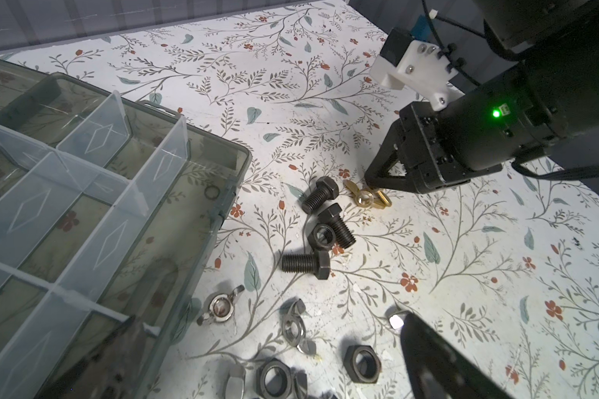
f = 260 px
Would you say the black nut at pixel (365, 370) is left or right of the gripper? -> From what I can see, right.
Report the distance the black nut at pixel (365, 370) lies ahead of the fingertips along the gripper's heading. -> 0.051 m ahead.
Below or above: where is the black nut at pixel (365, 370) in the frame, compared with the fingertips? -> The black nut at pixel (365, 370) appears below the fingertips in the frame.
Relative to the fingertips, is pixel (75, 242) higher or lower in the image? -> In the image, pixel (75, 242) appears higher than the fingertips.
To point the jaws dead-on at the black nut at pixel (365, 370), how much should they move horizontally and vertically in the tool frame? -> It's 0.071 m to the right and 0.120 m down in the gripper's frame.
